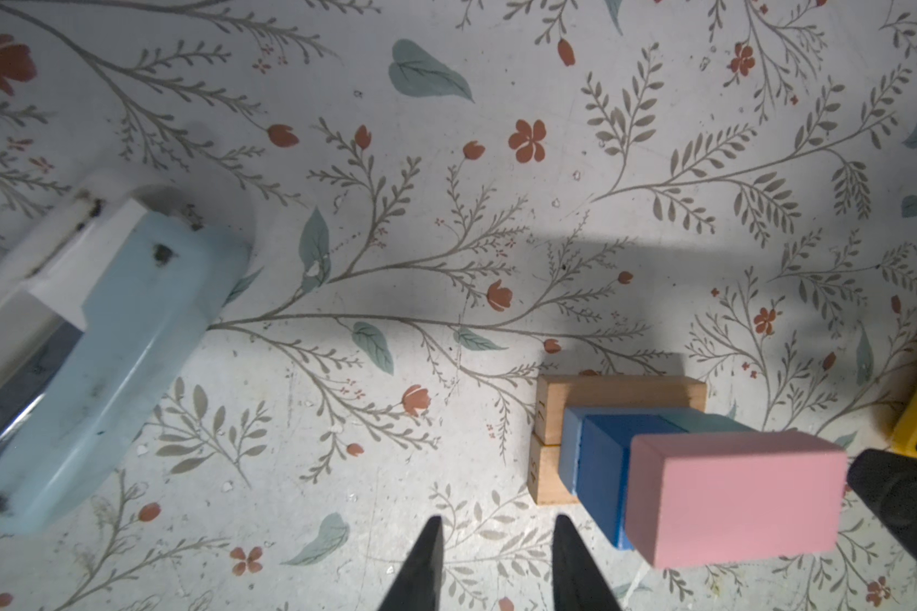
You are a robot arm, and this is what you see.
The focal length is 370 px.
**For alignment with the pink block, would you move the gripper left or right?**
right

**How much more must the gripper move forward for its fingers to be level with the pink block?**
0.008 m

